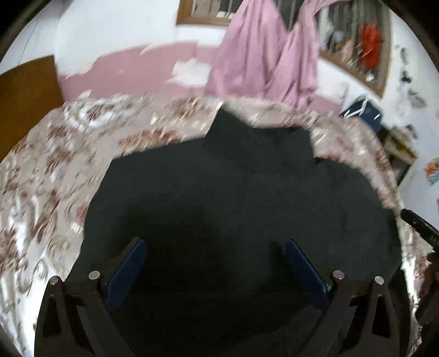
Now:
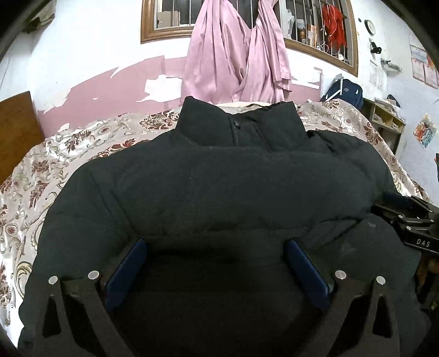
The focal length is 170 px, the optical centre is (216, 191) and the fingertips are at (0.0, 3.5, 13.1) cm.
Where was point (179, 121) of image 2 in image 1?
[210, 130]
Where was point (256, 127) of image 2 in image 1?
[273, 147]
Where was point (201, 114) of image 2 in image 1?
[230, 127]
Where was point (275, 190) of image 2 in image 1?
[279, 215]
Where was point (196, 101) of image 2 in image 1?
[227, 114]
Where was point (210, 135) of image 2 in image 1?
[235, 148]
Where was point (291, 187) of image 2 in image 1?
[292, 214]
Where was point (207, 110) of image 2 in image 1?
[235, 124]
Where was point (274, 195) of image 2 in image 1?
[278, 218]
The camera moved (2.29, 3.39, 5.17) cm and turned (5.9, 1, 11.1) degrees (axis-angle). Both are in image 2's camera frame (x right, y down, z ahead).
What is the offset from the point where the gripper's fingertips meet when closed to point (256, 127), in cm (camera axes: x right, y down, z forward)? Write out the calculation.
Match in image 1: (273, 147)
Lens distortion: small
Without the rotation = (273, 147) rotated by (-5.9, -1, -11.1) degrees = (261, 156)
Parallax in y = 156 - 127 = 29 px
Pixels from centre = 156 - 191 = -35 px
Depth = (focal length * move down - pixels from centre * move ahead) / parallax = (170 * 3.39 - (-35) * 5.17) / 29 = (576.3 - (-180.95)) / 29 = 757.25 / 29 = 26.1 cm
Right of the camera ~ 6.6 cm
Down from the camera ~ -10.6 cm
From the fingertips = (right, down, depth) - fingertips = (6.6, -10.6, 26.1) - (0.0, 3.5, 13.1) = (6.6, -14.1, 13.0) cm
Between the fingers? no
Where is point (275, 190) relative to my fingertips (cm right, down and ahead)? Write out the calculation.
Match in image 1: (279, 215)
Lens distortion: small
Without the rotation = (279, 215) rotated by (-5.9, -1, -11.1) degrees = (282, 220)
Parallax in y = 220 - 190 = 30 px
Pixels from centre = 220 - 191 = 29 px
Depth = (focal length * move down - pixels from centre * move ahead) / parallax = (170 * 3.39 - 29 * 5.17) / 30 = (576.3 - 149.93) / 30 = 426.37 / 30 = 14.2 cm
Right of the camera ~ 5.1 cm
Down from the camera ~ -0.1 cm
From the fingertips = (right, down, depth) - fingertips = (5.1, -0.1, 14.2) - (0.0, 3.5, 13.1) = (5.1, -3.6, 1.1) cm
Between the fingers? no
